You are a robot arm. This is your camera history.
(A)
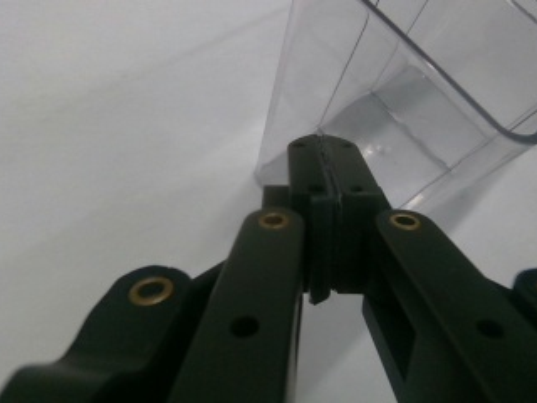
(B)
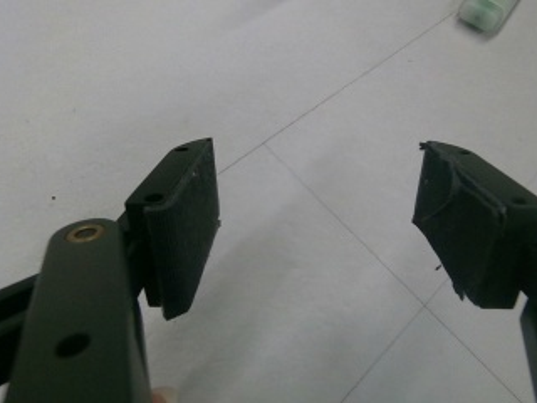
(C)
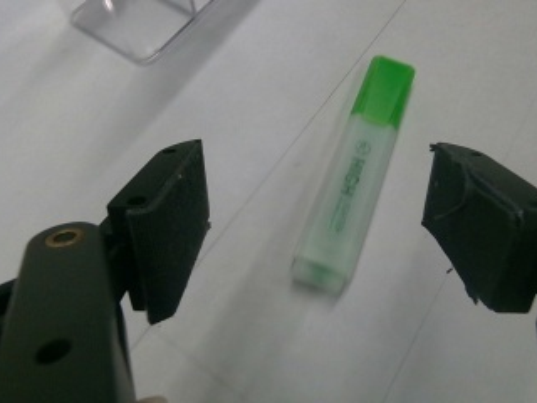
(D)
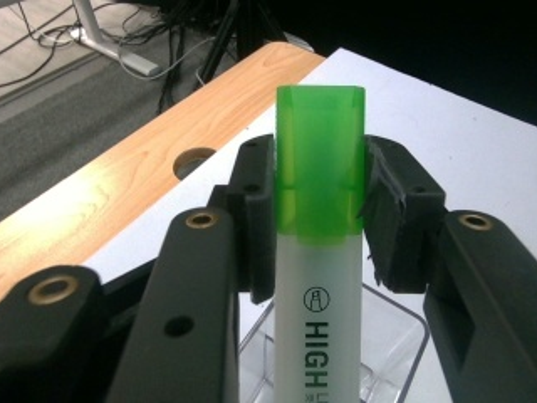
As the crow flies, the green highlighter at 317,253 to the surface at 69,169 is 51.8 in.
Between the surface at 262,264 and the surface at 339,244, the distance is 0.8 in.
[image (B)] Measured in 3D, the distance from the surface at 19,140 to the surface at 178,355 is 4.3 in.
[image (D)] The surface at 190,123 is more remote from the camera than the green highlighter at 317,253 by 12.3 in.
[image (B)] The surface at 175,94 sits 6.7 in from the camera.
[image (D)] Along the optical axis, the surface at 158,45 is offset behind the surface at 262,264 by 64.8 in.
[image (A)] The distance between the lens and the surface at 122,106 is 6.6 in.
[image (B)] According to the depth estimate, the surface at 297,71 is 7.1 in from the camera.
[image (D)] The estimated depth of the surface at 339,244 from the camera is 3.4 in.
